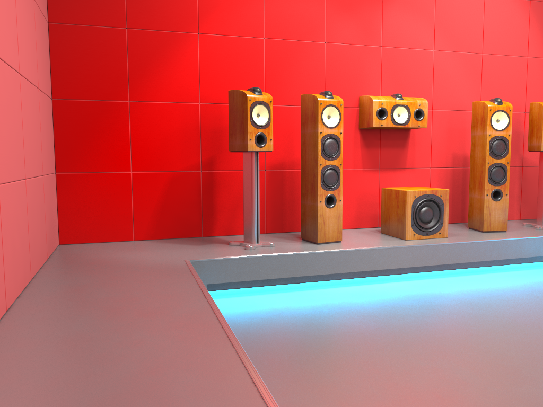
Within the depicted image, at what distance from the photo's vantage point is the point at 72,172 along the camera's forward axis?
3255mm

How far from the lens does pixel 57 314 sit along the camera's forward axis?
182 centimetres

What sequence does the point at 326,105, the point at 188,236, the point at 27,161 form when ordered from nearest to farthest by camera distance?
the point at 27,161
the point at 326,105
the point at 188,236

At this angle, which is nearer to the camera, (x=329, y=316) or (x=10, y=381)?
(x=10, y=381)

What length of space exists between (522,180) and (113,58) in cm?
371

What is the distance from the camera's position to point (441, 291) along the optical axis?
9.74 feet

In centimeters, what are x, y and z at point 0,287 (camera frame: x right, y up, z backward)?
(-102, -32, -177)

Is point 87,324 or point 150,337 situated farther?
point 87,324

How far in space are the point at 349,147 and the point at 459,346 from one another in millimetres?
2070

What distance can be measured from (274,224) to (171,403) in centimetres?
260

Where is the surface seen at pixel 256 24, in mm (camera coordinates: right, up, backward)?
(-114, 1349, -3535)

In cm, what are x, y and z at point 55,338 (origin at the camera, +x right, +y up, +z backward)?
(-72, -45, -157)

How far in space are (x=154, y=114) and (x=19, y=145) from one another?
1.30 metres

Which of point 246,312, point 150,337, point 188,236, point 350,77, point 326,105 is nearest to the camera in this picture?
point 150,337

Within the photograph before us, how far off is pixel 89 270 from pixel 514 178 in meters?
3.77

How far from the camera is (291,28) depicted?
362cm

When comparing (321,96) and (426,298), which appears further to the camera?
(321,96)

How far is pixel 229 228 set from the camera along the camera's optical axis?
362 centimetres

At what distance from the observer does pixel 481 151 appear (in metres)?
3.70

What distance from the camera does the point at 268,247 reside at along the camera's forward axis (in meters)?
3.14

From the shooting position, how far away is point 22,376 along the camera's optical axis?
130 cm

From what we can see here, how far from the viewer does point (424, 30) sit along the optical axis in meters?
3.95

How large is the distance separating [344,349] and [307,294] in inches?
33.5
